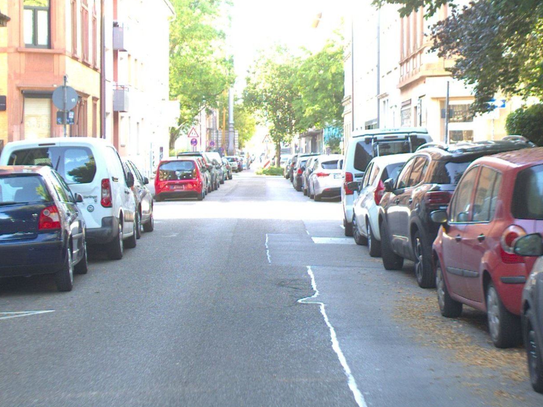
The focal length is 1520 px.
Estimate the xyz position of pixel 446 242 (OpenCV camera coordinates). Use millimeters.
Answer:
(1693, 377, 14674)

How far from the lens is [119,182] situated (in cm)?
2153

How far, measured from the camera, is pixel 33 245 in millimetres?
16897

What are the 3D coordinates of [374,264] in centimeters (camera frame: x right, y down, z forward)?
(141, 83, 2082)

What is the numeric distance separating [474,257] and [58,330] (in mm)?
3718

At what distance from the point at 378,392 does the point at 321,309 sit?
5242 mm

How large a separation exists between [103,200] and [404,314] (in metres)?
7.73

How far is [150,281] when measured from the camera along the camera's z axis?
1824 cm

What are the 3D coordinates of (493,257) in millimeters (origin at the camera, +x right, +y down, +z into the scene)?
(1847, 446, 12634)

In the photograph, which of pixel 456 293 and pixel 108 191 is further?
pixel 108 191

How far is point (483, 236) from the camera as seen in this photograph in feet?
42.4

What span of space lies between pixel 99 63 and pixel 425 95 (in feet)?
39.6

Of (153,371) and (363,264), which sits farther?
(363,264)

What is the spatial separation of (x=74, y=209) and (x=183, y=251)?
6.24 meters

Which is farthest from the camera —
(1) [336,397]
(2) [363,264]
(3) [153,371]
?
(2) [363,264]

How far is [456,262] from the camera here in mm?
14493

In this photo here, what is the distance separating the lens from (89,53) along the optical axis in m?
51.9

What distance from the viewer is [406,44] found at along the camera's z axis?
211ft

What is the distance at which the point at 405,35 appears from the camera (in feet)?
211

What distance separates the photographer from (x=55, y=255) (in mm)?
16939

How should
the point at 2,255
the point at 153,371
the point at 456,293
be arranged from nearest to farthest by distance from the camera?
the point at 153,371 < the point at 456,293 < the point at 2,255

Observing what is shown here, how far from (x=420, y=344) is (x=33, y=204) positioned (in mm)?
6180

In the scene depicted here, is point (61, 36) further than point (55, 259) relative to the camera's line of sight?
Yes
